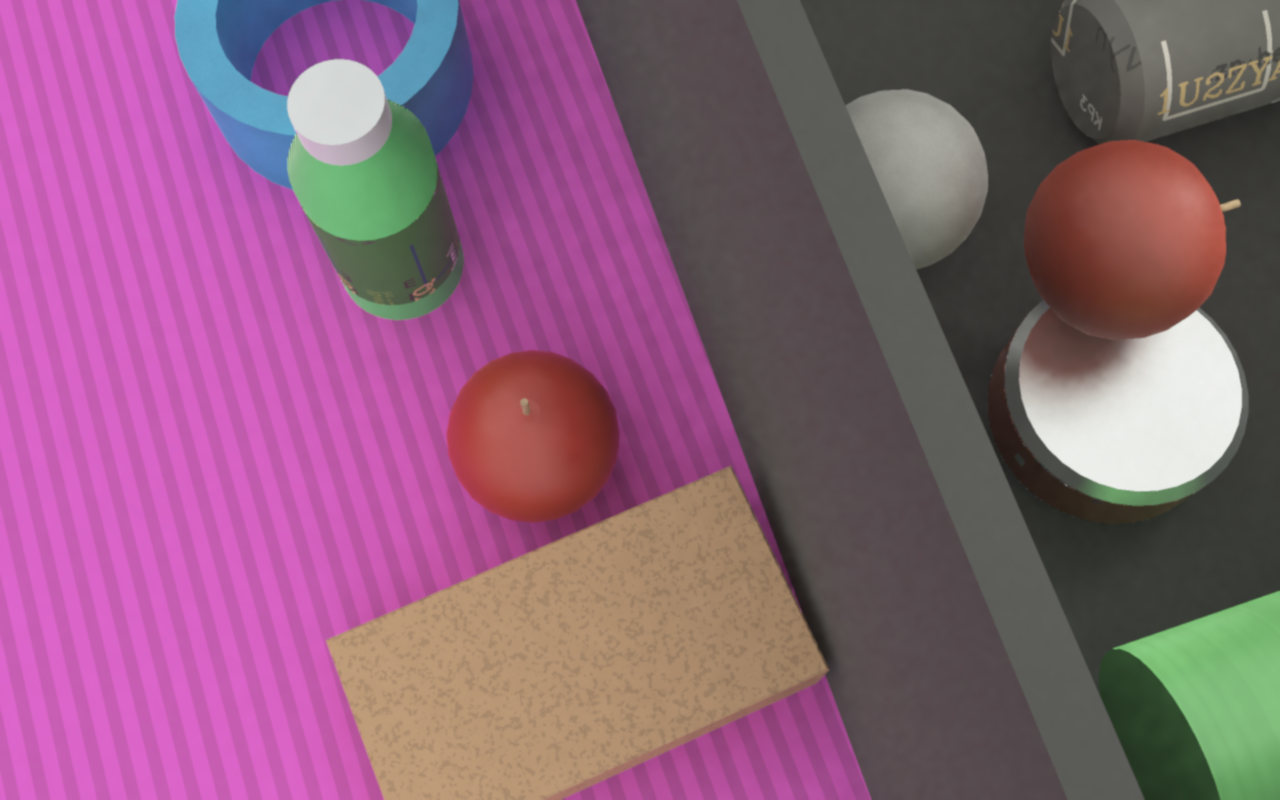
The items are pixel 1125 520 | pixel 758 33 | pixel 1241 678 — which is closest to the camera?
pixel 758 33

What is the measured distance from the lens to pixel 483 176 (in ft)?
1.801

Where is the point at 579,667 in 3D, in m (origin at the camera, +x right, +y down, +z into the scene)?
(-0.020, 0.088, 0.450)

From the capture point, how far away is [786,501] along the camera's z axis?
17.89 inches

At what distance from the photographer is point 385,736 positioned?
17.47 inches

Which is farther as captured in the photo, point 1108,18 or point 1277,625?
point 1108,18

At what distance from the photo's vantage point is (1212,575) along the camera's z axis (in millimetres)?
493

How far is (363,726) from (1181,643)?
25.3 cm

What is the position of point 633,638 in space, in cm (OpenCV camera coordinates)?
(-0.2, 7.9, 45.3)

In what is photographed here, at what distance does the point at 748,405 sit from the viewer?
1.538ft

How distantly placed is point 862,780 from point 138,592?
0.266 metres

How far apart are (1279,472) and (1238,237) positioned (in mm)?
95

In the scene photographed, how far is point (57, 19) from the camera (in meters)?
0.574

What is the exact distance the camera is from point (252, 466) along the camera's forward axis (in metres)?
0.511

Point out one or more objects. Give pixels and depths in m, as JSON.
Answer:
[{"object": "bottle", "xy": [372, 191], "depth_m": 0.442}, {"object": "box", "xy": [580, 654], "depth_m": 0.452}]

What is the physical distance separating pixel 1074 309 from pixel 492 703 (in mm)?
229

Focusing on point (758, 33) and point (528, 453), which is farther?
point (528, 453)

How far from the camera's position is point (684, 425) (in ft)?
1.691
